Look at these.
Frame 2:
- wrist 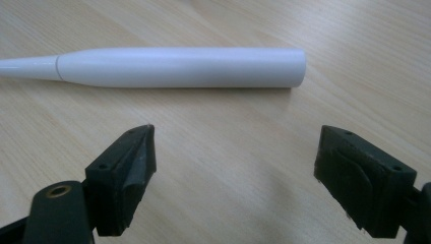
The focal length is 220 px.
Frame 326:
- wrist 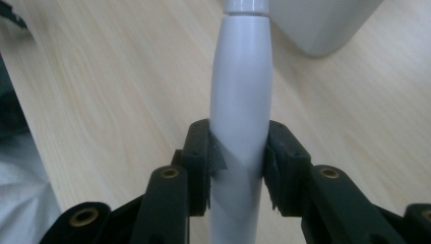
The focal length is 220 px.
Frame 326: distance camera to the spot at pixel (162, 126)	22 cm.
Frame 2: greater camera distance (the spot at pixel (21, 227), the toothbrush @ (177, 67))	The toothbrush @ (177, 67).
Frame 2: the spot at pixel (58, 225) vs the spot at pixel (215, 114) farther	The spot at pixel (215, 114).
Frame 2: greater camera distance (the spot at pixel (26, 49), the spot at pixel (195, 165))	The spot at pixel (26, 49).
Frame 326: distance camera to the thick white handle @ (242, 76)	8 cm.
